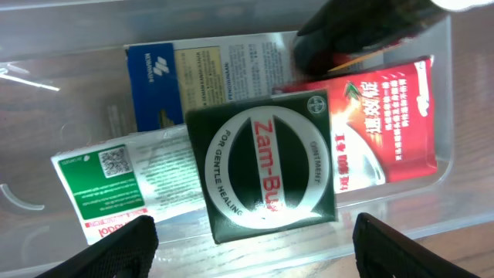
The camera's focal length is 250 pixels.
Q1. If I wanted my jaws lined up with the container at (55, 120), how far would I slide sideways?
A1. Left by 5.3 in

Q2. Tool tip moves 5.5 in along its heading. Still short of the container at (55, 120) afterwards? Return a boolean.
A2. False

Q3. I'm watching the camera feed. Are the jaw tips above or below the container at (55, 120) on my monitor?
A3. Below

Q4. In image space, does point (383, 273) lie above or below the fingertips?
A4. Below

